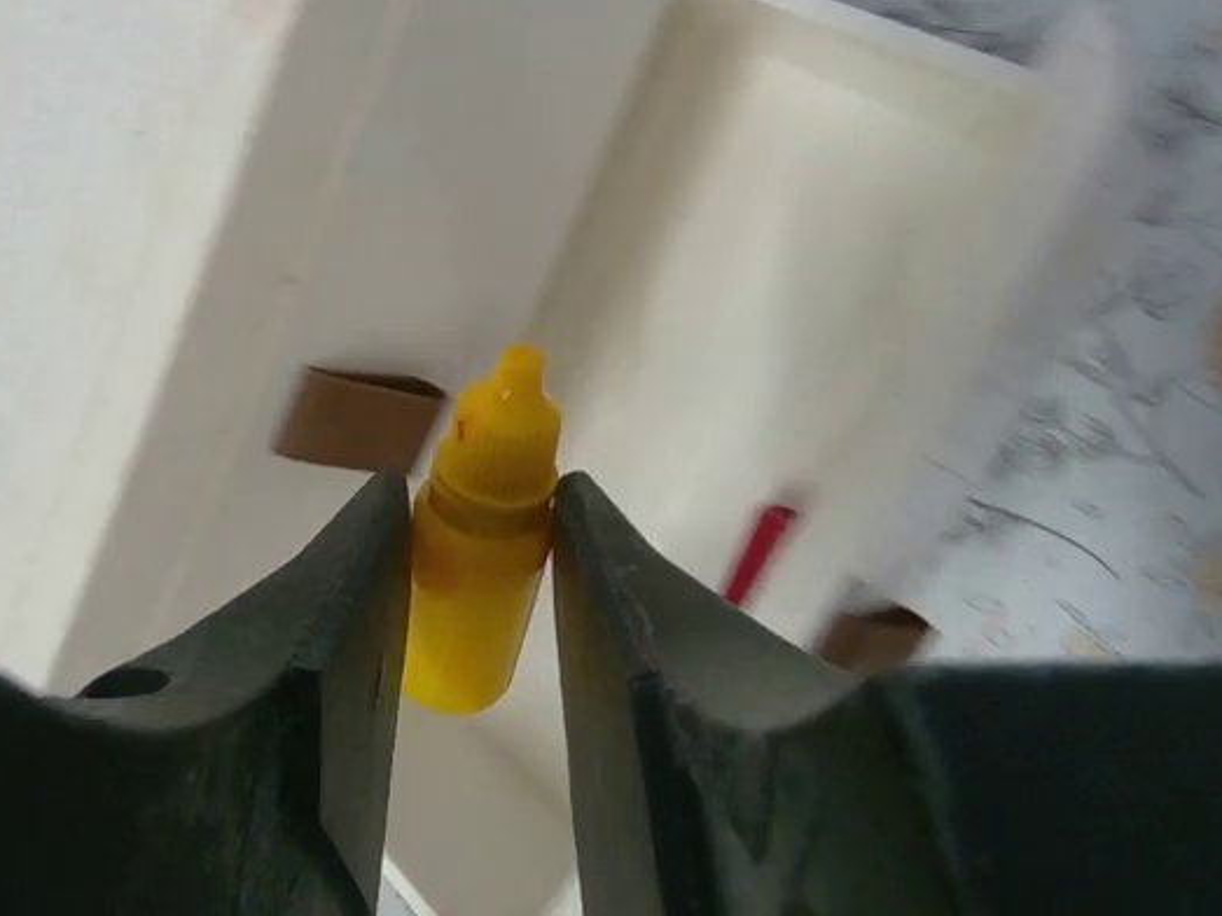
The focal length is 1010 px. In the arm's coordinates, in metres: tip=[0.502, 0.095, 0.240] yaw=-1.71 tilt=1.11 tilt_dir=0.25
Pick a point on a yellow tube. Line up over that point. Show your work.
Yellow tube: at (494, 473)
Going straight down, the gripper lands at: (927, 477)
Offset right in the image ≈ 0.013 m (as if seen from straight overhead; perspective puts the point's pixel left of the landing spot)
Offset up in the image ≈ 0.003 m
Image right, in the arm's axes = (cos(yaw), sin(yaw)) = (cos(-1.71), sin(-1.71)) = (-0.139, -0.990)
Image up, in the arm's axes = (-sin(yaw), cos(yaw)) = (0.990, -0.139)
Move = offset right × image right + offset up × image up = 0.013 × (-0.139, -0.990) + 0.003 × (0.990, -0.139) = (0.001, -0.013) m
New position = tip + move = (0.502, 0.095) + (0.001, -0.013) = (0.503, 0.082) m
Distance to move = √(0.001² + (-0.013)²) = 0.013 m
Lined up to begin with (within 0.02 m)? 0.013 < 0.02, so yes
